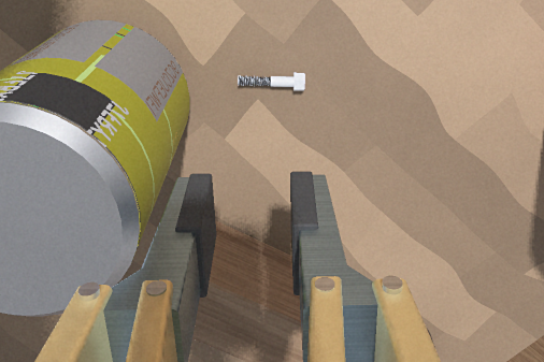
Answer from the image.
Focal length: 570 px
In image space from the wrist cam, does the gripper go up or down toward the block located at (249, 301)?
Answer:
down
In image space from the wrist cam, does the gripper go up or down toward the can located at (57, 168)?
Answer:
up
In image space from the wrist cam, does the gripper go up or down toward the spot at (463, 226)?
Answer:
down
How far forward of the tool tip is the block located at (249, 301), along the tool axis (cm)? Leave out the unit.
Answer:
4.4
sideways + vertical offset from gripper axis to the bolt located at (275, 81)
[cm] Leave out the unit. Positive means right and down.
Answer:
[+0.7, -0.8]
